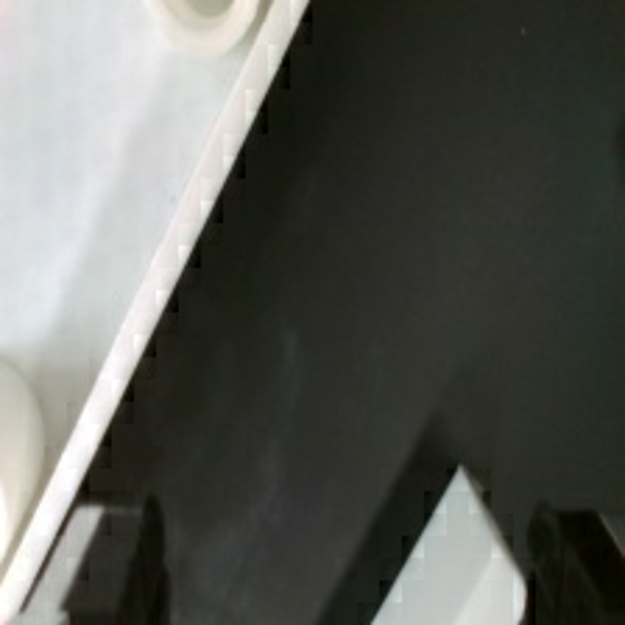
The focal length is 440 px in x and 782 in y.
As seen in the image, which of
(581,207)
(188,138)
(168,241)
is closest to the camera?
(168,241)

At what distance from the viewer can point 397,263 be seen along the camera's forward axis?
0.16 meters

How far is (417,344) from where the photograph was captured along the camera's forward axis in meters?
0.17

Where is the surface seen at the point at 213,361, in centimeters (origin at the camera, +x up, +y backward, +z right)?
(-1.1, -15.4, -3.6)

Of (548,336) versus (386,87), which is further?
(548,336)

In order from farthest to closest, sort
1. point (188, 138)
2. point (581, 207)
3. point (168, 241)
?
point (581, 207) > point (188, 138) > point (168, 241)

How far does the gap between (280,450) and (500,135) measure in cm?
10.2

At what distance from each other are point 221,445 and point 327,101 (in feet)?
0.26

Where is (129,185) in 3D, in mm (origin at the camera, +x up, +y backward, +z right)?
(21, -138, -58)

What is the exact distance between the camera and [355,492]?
0.566 feet

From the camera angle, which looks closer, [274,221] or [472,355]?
[274,221]

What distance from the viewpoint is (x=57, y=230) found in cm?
13.7

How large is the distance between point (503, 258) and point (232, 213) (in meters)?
0.10

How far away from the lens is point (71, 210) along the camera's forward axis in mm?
137

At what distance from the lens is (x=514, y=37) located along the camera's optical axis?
0.496 feet

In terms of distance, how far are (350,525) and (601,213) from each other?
0.12 metres

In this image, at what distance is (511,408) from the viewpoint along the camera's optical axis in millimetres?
178

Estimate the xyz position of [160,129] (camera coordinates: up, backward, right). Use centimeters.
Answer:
(3.1, -13.6, -4.8)

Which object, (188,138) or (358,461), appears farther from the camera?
(358,461)

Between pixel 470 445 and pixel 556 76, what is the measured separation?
83 mm

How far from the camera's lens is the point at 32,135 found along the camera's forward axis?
13.2 cm

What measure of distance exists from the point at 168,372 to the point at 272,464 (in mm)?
42

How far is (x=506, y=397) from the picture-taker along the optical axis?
17.6cm
